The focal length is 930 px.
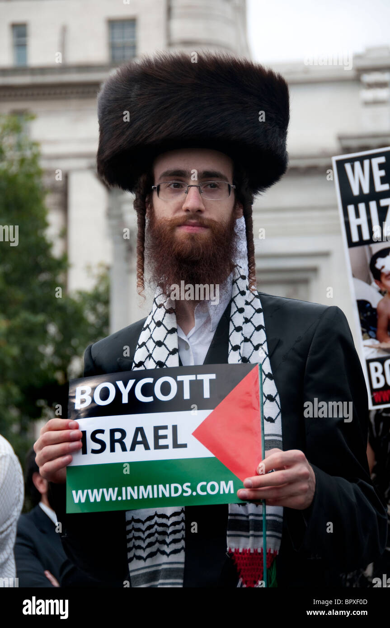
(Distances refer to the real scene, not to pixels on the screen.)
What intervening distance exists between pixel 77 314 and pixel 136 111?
22194 millimetres

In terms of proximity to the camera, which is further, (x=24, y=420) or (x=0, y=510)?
(x=24, y=420)

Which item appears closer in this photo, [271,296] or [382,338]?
[271,296]

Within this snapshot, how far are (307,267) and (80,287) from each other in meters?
15.5

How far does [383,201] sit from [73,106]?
113 feet

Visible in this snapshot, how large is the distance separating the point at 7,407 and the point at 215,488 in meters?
18.0

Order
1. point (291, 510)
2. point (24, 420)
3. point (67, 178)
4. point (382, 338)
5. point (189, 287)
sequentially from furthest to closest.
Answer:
point (67, 178) > point (24, 420) > point (382, 338) > point (189, 287) > point (291, 510)

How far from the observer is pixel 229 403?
249 centimetres

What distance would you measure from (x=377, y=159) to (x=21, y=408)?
2002cm

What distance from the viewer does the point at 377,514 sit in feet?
8.46

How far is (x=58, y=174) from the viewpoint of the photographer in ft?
14.3

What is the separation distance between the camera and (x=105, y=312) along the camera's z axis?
90.7 feet

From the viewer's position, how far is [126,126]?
2.94 metres

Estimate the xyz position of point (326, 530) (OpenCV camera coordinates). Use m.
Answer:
(0.34, 0.56, 2.40)

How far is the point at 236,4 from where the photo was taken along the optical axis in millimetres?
27812

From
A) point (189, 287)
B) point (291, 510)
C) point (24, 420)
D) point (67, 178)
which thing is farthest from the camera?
point (67, 178)

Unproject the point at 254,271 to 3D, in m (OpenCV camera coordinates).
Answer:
(0.19, -0.14, 3.01)

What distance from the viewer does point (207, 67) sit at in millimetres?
2900

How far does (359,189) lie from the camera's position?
150 inches

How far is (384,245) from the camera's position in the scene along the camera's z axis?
3.81 meters

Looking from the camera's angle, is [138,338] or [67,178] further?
[67,178]

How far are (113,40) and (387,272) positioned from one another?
36058mm

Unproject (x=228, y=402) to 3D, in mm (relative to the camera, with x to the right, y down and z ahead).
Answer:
(91, 237, 2486)
